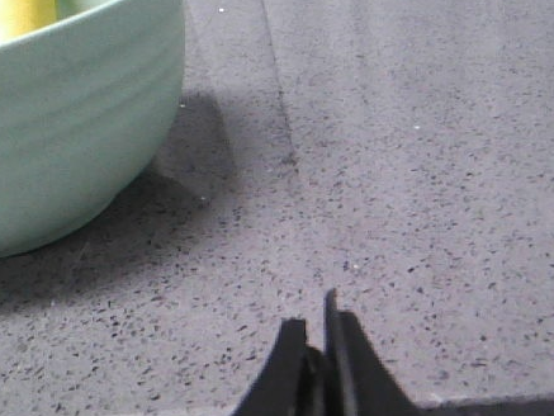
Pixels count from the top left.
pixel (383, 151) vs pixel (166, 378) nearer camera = Pixel (166, 378).
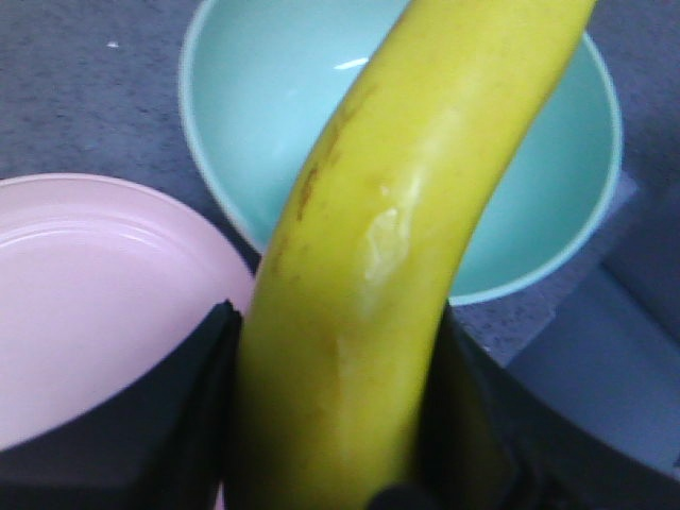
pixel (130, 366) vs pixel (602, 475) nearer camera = Pixel (602, 475).
